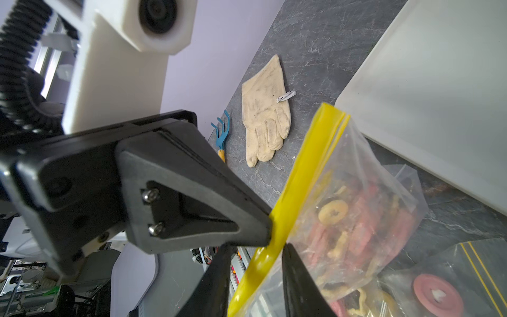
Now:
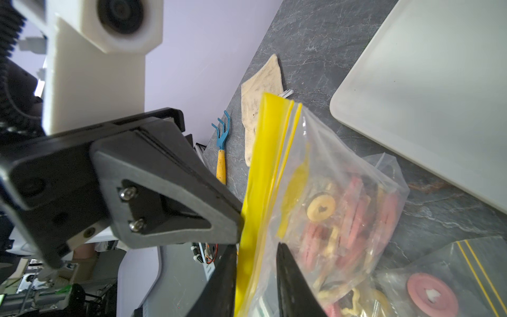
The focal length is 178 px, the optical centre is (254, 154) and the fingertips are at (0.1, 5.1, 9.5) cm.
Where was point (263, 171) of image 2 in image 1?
[301, 177]
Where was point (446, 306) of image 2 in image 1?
[451, 306]
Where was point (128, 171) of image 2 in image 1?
[155, 172]
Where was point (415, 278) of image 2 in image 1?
[421, 279]
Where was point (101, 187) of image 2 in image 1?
[122, 189]
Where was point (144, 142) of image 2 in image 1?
[169, 143]
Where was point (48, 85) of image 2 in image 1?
[75, 82]
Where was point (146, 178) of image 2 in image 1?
[174, 179]
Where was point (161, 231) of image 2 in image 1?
[182, 235]
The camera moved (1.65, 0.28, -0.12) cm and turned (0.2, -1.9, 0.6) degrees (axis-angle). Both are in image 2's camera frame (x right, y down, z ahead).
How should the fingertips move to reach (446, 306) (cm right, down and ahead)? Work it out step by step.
In image 1: (451, 306)
Lens distortion: small
With the camera's turn undone = (451, 306) rotated by (-0.2, 1.9, -0.6) degrees = (467, 311)
Parallax in x = 467 − 446 = 21 px
Pixels from centre = 467 − 254 = 213 px
Depth = (focal length × move right − pixels from centre × move ahead) / parallax = (178 × 1.65 − 213 × (-0.12)) / 21 = (293.7 − (-25.56)) / 21 = 319.26 / 21 = 15.2 cm
Right of the camera ≈ 16.4 cm
Down from the camera ≈ 12.2 cm
From the fingertips = (right, down, depth) − fingertips = (16.4, 12.2, 15.2) − (0.1, 5.1, 9.5) = (16.3, 7.1, 5.7) cm
Between the fingers? no
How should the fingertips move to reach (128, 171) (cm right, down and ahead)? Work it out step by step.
In image 1: (155, 172)
Lens distortion: small
With the camera's turn undone = (155, 172) rotated by (-0.2, 1.9, -0.6) degrees = (163, 173)
Parallax in x = 163 − 128 = 35 px
Pixels from centre = 163 − 254 = -91 px
Depth = (focal length × move right − pixels from centre × move ahead) / parallax = (178 × 1.65 − (-91) × (-0.12)) / 35 = (293.7 − 10.92) / 35 = 282.78 / 35 = 8.1 cm
Right of the camera = (x − centre x) × depth / focal length = (128 − 254) × 8.1 / 178 = -5.7 cm
Down from the camera = (y − centre y) × depth / focal length = (171 − 154) × 8.1 / 178 = 0.8 cm
From the fingertips = (right, down, depth) − fingertips = (-5.7, 0.8, 8.1) − (0.1, 5.1, 9.5) = (-5.8, -4.3, -1.4) cm
Between the fingers? no
